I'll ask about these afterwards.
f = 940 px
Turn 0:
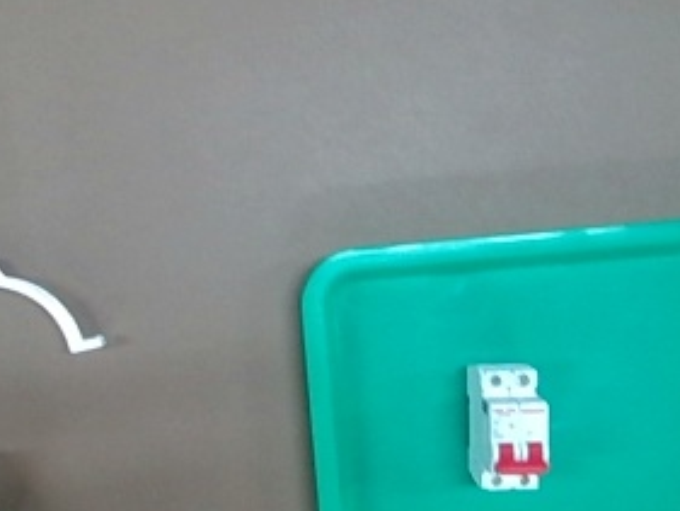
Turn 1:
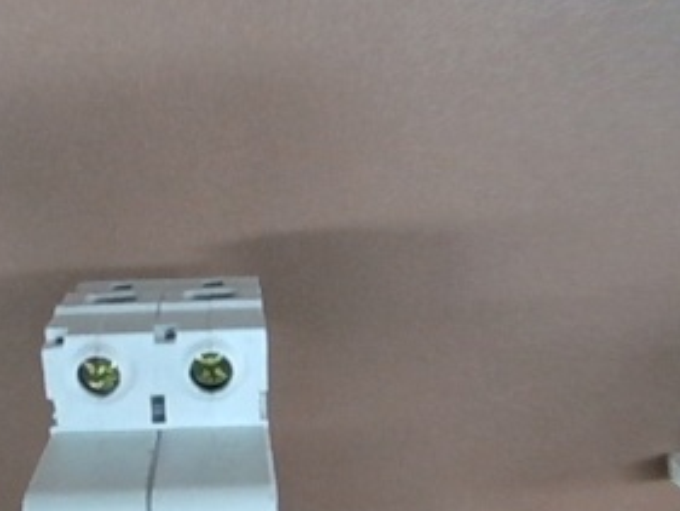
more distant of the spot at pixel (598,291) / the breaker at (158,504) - the spot at pixel (598,291)
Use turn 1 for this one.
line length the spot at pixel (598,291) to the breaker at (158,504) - 13 cm
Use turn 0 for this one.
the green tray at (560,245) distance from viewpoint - 63 cm
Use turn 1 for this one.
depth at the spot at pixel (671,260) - 23 cm
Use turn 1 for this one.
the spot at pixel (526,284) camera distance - 23 cm
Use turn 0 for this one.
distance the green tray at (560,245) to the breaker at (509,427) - 13 cm
